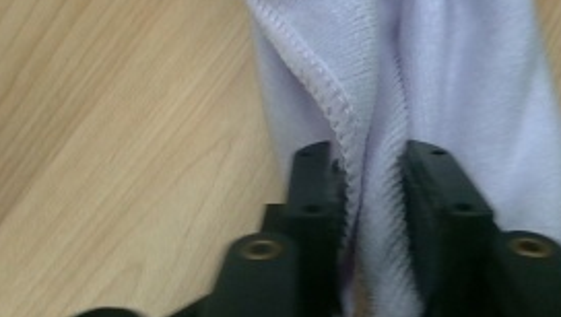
Depth to the surface at column 469, row 42, please.
5.2 inches
how much further is the surface at column 122, row 196 than the surface at column 322, row 289 from the cam
2.6 inches
How far is the surface at column 141, row 64 from me, looking through this camera?
6.6 inches
What's the range from the camera to the surface at column 252, row 192?
5.5 inches
Depth estimate for the surface at column 21, row 106, please.
6.7 inches
how far apart the surface at column 252, row 192 and the surface at column 322, row 289
2.5 inches
How far into the scene is the surface at column 260, row 258, counting from the camera?
2.9 inches
